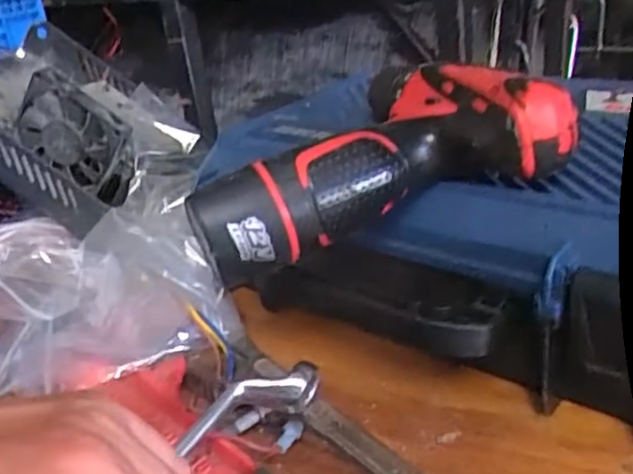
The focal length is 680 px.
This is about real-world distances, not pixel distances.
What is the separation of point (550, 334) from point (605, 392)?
0.141 feet

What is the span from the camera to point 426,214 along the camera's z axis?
0.356 meters

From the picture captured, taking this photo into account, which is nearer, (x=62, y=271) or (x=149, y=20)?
(x=62, y=271)

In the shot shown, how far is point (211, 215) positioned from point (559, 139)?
163 millimetres

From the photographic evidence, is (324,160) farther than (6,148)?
No

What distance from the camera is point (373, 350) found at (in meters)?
0.405

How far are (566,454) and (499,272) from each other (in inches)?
3.55

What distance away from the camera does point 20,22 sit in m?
0.800

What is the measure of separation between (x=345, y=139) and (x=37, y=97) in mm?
286

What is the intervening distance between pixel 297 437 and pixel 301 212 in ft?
0.376

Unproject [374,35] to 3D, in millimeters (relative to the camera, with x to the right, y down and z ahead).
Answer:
(91, -313, 1050)

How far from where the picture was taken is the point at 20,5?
0.804 m

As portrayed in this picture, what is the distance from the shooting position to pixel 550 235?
0.310 metres

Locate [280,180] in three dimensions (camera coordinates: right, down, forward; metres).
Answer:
(-0.017, -0.026, 0.311)

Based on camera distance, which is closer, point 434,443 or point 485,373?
point 434,443

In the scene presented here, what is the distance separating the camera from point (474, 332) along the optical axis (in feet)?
1.005

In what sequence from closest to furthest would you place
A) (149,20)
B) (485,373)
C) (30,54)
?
(485,373) → (30,54) → (149,20)

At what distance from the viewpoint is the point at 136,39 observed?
910 millimetres

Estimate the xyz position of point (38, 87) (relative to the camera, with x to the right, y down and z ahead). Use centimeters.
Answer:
(-20.3, -10.9, 49.5)

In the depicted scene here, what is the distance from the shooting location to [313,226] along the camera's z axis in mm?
317

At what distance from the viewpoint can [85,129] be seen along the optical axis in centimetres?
50.2

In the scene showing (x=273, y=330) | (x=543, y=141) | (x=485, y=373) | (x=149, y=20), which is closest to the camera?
(x=543, y=141)

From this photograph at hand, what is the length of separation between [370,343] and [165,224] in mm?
179
